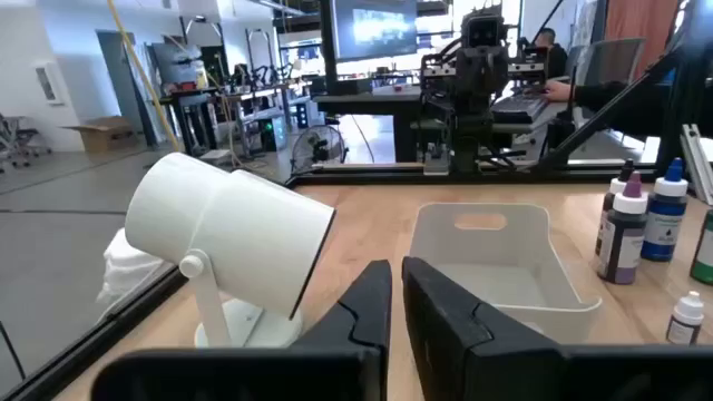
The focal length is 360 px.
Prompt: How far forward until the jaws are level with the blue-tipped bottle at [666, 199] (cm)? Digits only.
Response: 27.9

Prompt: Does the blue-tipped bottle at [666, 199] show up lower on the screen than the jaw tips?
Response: no

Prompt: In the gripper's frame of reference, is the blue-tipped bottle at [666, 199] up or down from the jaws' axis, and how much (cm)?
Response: 7.5 down

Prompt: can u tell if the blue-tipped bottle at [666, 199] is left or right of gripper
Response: right

